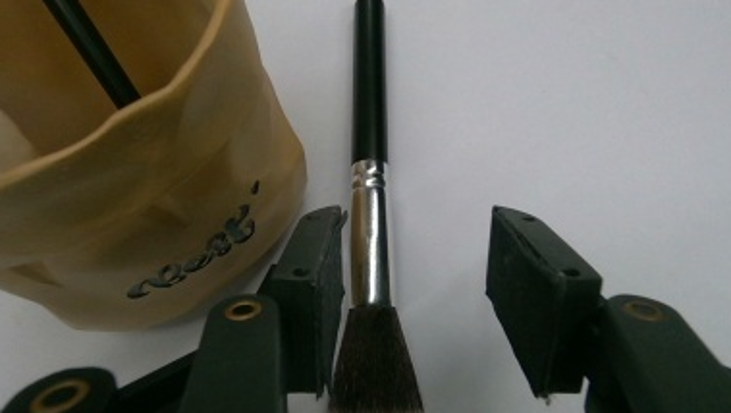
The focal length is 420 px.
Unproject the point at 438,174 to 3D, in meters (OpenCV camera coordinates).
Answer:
(0.025, -0.011, 0.143)

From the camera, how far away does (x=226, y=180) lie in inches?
3.53

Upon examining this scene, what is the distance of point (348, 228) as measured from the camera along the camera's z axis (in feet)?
0.444

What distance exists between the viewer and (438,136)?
0.488 feet

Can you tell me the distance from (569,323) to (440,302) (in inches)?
2.35

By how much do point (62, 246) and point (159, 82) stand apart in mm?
65

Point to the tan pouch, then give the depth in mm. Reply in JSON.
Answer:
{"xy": [128, 178], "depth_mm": 70}

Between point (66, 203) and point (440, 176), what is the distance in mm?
106

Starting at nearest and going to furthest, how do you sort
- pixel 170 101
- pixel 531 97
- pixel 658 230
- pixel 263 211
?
1. pixel 170 101
2. pixel 263 211
3. pixel 658 230
4. pixel 531 97

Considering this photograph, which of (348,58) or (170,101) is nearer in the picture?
(170,101)

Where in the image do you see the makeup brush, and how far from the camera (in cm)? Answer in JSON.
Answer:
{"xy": [373, 275], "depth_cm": 12.0}

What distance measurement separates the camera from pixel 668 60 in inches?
6.22

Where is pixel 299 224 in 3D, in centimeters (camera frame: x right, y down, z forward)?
(-1.6, 0.5, 10.4)

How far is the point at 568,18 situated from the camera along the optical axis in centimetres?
16.7

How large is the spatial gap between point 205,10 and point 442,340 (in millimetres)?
106

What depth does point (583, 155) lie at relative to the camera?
0.473 feet

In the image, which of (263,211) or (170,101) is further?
(263,211)

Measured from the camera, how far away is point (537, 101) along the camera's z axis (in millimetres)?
153

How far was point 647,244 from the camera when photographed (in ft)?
0.432
